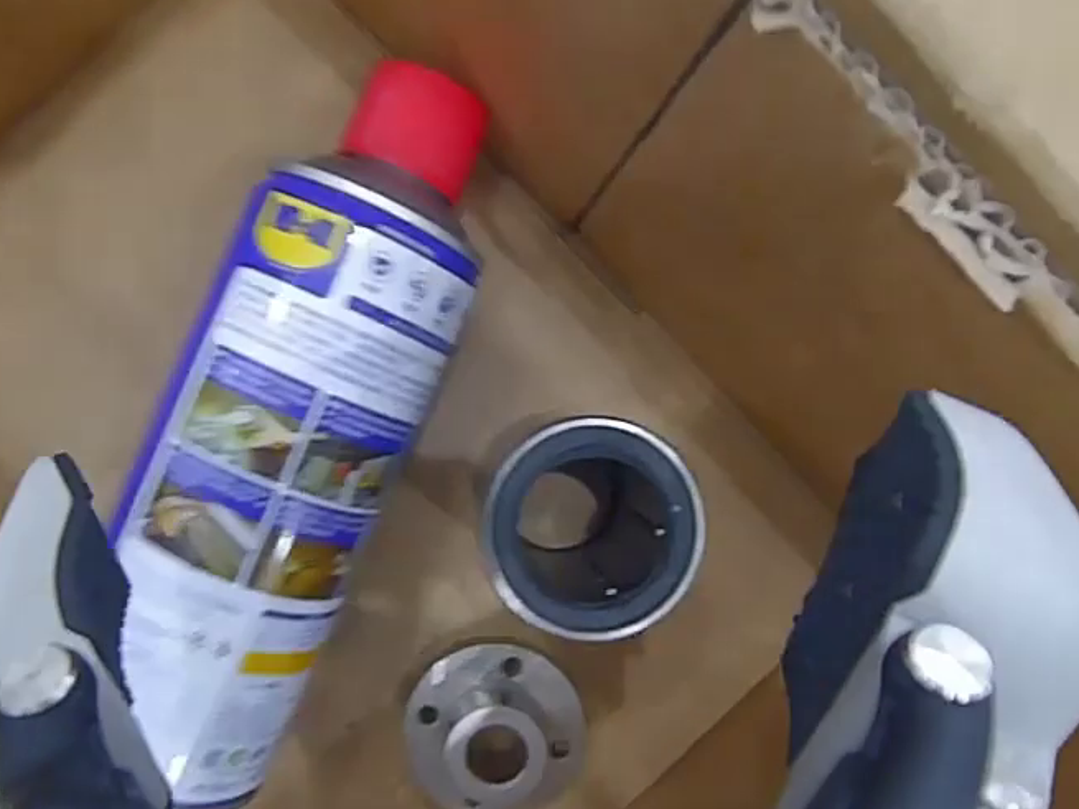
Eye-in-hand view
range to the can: 18.2 cm
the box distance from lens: 8.7 cm
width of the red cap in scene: 3.2 cm
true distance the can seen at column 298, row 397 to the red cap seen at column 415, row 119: 7.6 cm
